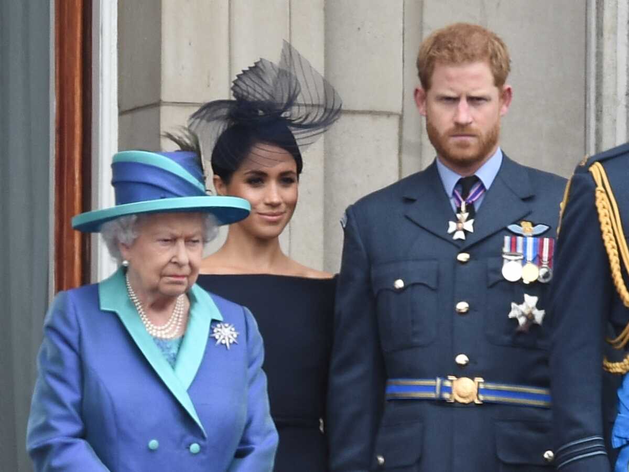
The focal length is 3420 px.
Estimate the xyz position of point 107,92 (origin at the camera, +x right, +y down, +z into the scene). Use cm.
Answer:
(-77, -53, 1273)

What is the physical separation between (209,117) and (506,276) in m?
1.43

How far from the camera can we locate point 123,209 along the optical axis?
8289mm

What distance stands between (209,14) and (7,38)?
0.75 meters

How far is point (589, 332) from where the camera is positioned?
24.7 feet

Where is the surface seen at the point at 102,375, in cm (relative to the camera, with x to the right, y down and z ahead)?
(-50, 33, 815)

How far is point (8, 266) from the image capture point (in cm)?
1245

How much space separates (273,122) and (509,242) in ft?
3.58

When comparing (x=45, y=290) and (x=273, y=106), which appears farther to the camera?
(x=45, y=290)

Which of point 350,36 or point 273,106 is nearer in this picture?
point 273,106

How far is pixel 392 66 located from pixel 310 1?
1.63ft

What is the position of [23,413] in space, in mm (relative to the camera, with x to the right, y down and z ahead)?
(-1048, 638, 12344)

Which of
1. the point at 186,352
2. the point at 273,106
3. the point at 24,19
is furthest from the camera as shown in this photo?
the point at 24,19

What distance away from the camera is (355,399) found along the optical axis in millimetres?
9562

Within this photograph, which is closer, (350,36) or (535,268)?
(535,268)

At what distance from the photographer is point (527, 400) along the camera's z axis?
30.3ft

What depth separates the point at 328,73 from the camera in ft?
43.7

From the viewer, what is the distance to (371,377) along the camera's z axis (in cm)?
960

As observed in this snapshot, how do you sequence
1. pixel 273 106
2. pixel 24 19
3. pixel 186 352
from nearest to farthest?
pixel 186 352
pixel 273 106
pixel 24 19

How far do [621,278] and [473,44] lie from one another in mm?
2157

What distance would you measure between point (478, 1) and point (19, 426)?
285 cm

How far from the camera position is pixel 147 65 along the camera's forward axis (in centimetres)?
1259

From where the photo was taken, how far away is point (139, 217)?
841 centimetres
